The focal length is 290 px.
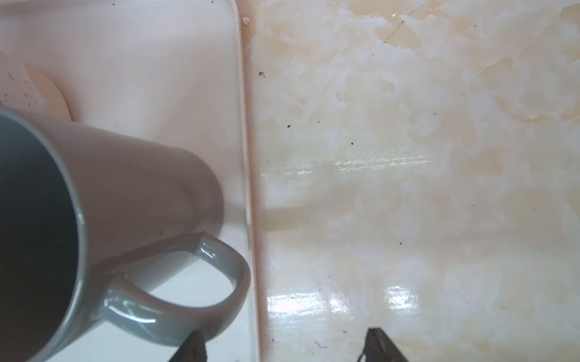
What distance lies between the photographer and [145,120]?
0.200 m

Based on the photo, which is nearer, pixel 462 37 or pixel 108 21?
pixel 462 37

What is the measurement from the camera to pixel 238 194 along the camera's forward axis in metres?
0.193

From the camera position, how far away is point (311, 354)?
191 mm

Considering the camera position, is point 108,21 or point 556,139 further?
point 108,21

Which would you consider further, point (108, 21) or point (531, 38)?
point (108, 21)

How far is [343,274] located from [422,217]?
0.195ft

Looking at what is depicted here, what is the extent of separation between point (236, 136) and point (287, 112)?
3.7 centimetres

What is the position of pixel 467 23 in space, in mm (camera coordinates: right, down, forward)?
(108, -90, 178)

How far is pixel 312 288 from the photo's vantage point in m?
0.190

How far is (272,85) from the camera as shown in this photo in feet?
0.630

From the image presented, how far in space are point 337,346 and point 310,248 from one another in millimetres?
62

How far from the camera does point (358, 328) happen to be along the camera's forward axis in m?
0.187

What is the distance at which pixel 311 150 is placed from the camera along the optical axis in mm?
190

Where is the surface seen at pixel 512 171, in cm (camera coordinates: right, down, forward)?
(13.3, -0.5, 17.6)

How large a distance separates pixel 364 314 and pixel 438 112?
12.8 cm

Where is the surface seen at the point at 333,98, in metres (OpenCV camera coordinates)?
(0.028, -0.050, 0.188)

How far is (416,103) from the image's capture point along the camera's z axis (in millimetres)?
182

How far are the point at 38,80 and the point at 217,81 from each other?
4.45 inches

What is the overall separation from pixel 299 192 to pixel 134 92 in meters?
0.133

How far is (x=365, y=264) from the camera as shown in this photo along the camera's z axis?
7.33 inches
